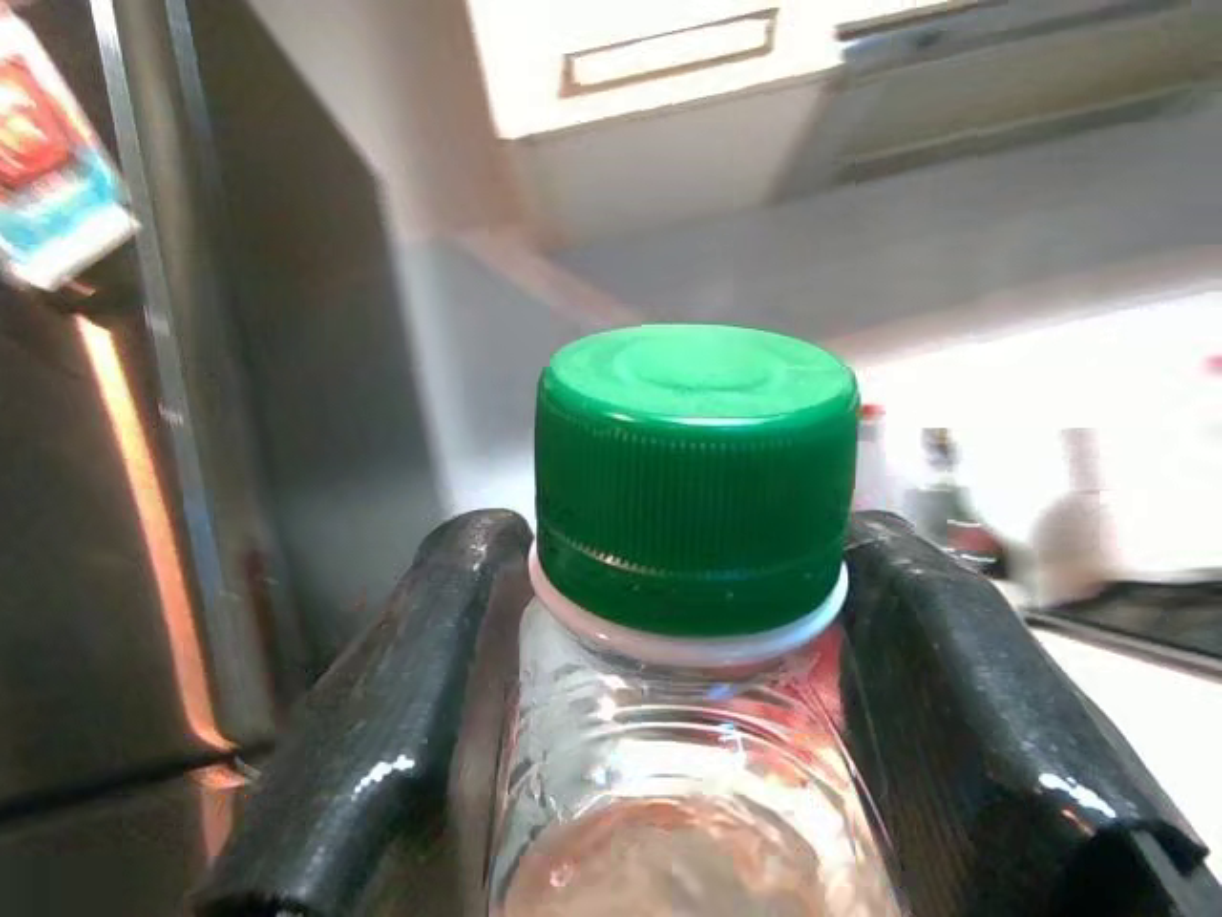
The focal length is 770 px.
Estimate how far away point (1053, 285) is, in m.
0.911
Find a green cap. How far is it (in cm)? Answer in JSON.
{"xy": [697, 444], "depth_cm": 6.2}
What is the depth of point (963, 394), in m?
0.908
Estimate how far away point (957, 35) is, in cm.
66.9
